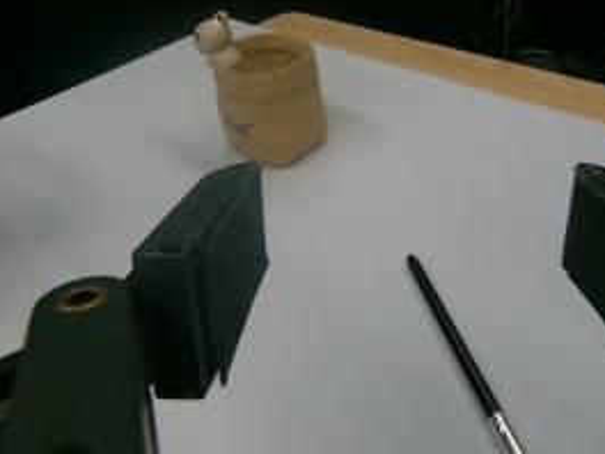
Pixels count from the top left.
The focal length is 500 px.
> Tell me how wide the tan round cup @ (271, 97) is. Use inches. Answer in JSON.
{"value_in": 3.0}
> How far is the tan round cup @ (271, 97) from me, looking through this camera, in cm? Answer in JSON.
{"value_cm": 33.4}
